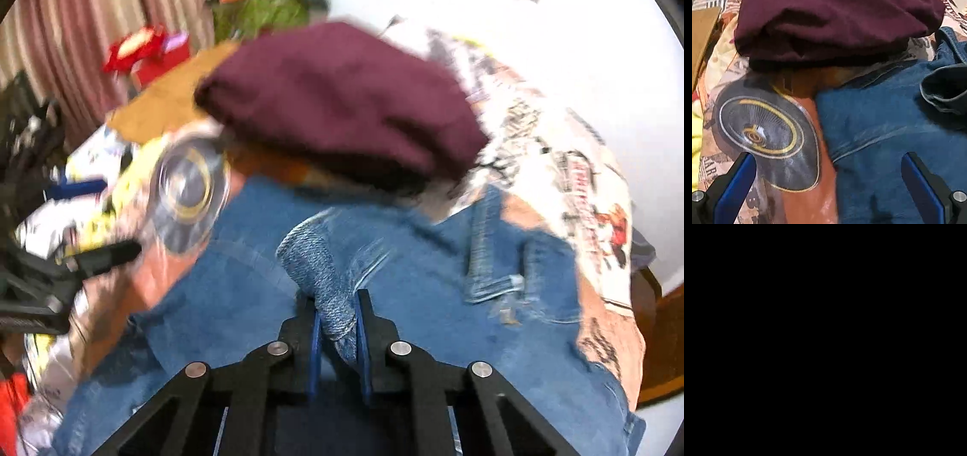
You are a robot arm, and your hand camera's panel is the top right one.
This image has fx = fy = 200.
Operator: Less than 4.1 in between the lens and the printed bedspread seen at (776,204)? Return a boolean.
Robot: false
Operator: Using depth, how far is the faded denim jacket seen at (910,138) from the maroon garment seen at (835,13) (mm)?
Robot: 150 mm
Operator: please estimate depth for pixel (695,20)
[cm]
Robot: 50.6 cm
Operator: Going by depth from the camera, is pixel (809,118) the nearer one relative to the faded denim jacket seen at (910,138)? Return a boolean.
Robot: false
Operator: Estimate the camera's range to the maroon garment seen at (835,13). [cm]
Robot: 18.2 cm
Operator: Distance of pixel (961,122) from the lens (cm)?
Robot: 20.5 cm
